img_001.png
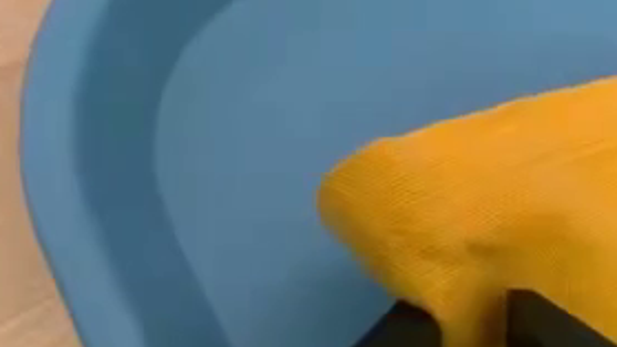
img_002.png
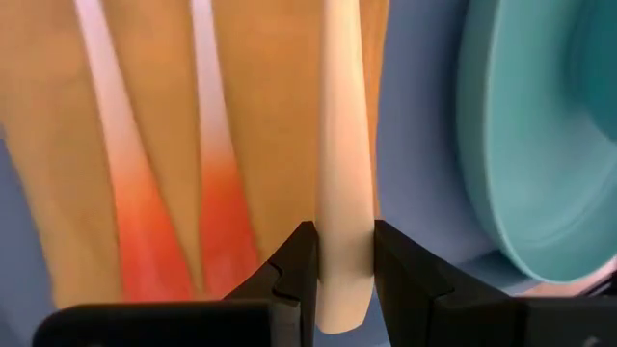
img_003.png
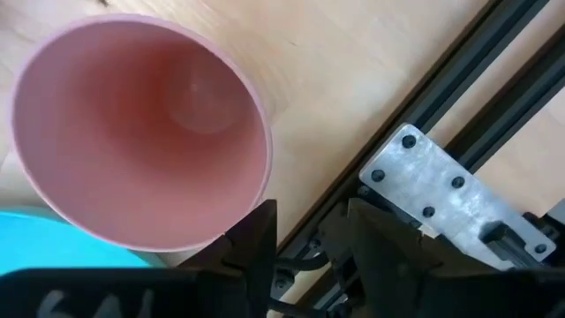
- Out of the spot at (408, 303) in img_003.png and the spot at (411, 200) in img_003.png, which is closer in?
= spot at (408, 303) in img_003.png
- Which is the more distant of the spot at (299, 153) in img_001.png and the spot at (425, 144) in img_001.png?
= spot at (299, 153) in img_001.png
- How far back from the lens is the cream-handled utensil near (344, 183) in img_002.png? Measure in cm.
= 8.7
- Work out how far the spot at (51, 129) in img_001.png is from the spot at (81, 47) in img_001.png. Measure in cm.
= 1.9
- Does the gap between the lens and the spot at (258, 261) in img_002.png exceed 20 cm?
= No
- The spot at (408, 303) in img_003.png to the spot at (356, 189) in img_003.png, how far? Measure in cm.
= 14.5
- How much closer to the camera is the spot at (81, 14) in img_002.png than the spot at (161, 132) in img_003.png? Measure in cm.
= 8.6
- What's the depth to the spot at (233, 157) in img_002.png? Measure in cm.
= 11.5
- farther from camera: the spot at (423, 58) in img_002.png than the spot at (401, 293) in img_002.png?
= Yes
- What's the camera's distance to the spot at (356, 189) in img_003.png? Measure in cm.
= 20.6
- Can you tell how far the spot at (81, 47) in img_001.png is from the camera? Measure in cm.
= 15.4
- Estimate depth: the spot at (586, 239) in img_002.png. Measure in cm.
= 19.8
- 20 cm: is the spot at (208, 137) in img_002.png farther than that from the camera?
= No
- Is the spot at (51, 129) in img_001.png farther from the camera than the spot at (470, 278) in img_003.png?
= Yes
